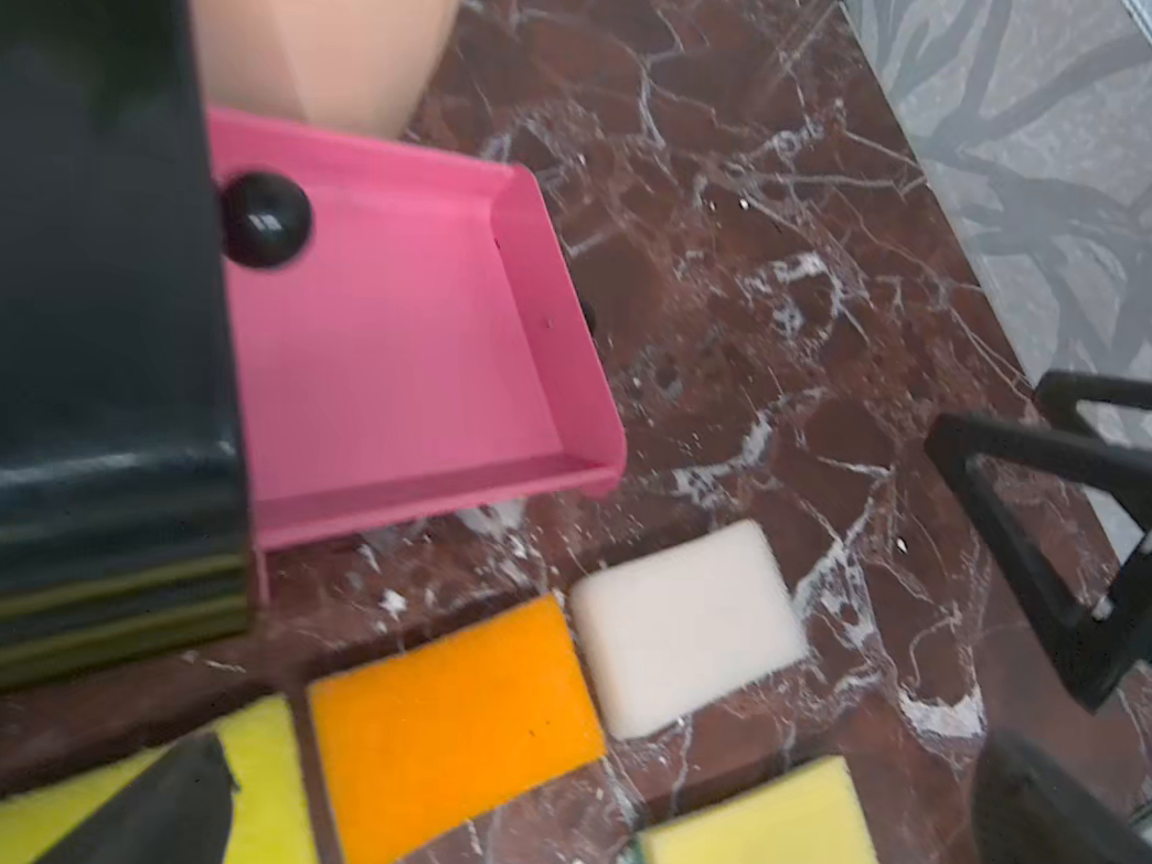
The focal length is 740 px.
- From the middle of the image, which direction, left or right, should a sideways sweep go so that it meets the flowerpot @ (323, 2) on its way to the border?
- Left
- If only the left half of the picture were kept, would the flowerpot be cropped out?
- No
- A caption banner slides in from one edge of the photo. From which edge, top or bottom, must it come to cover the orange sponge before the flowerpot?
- Bottom
